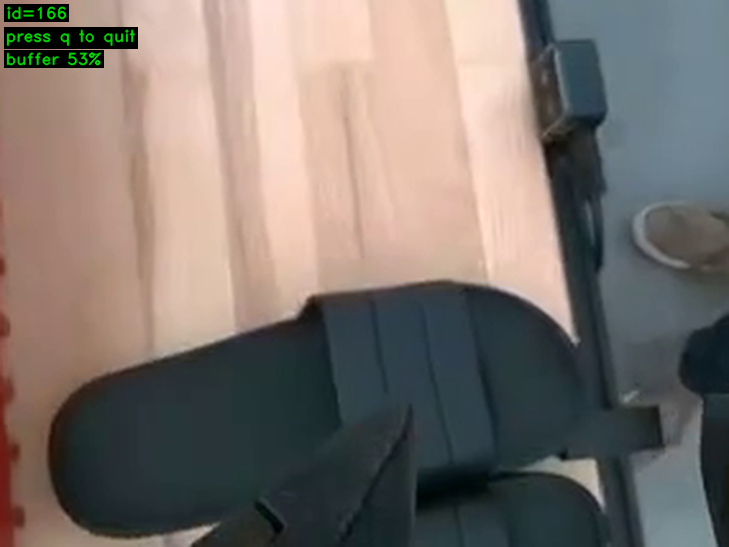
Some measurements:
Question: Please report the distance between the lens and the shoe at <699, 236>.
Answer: The depth is 125.2cm.

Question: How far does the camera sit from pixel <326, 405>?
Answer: Maybe 41.7cm.

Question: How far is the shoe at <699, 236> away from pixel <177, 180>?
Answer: It comes to 100.3cm.

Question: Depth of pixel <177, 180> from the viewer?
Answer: 47.2cm.

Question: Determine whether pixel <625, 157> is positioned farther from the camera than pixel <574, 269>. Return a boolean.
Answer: True

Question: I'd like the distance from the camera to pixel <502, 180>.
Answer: 47.9cm or so.

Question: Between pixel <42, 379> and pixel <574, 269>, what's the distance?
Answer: 28.9cm or so.

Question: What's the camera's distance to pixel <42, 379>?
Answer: That's 44.5cm.

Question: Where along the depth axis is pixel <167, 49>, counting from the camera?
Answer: Around 48.7cm.

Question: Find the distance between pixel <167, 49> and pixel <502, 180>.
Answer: It's about 20.3cm.

